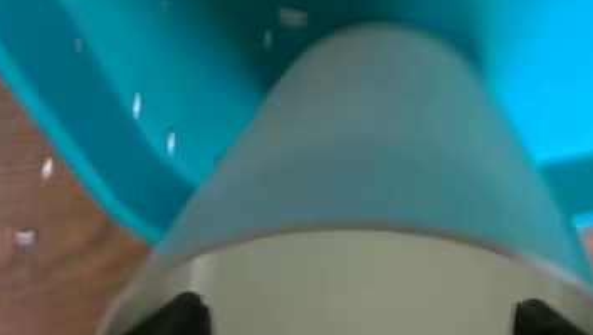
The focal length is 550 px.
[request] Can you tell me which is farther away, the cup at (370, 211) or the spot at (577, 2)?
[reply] The spot at (577, 2)
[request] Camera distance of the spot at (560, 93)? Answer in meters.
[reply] 0.136 meters
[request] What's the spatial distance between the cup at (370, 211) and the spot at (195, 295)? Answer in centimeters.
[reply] 4.2 centimeters
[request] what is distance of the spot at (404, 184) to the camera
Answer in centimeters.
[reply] 7.4 centimeters
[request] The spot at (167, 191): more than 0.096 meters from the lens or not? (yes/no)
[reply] Yes
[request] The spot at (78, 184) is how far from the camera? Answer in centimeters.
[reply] 18.6 centimeters
